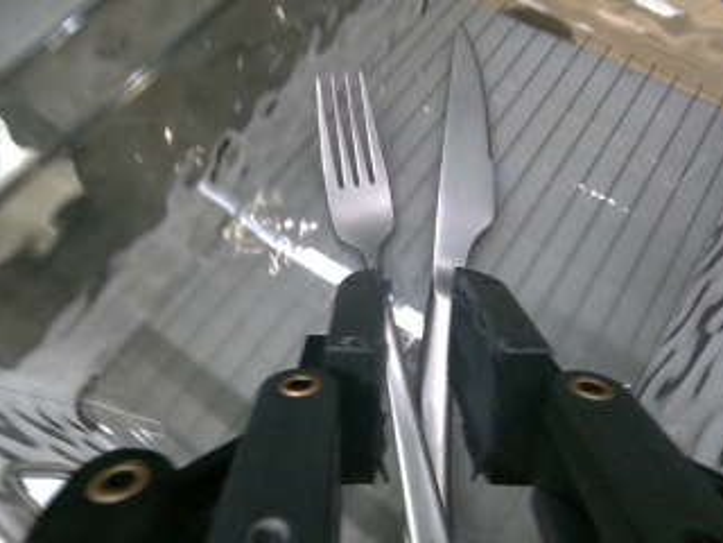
[request] how far is the steel fork at x=353, y=170 from the steel knife at x=464, y=159 in real life
(Unit: cm)
[reply] ~4.3 centimetres
[request] What's the camera's distance to the spot at x=647, y=245 (cm)?
[reply] ~17.7 centimetres
[request] Along the viewing direction, how far away is the steel fork at x=353, y=170 (cm)?
[reply] ~19.0 centimetres
[request] Not the pixel distance, the real one: how far is the spot at x=647, y=245 from the spot at x=471, y=62 (cm)?
[reply] ~10.3 centimetres
[request] Range to the spot at x=541, y=123 (cm)?
[reply] ~19.9 centimetres
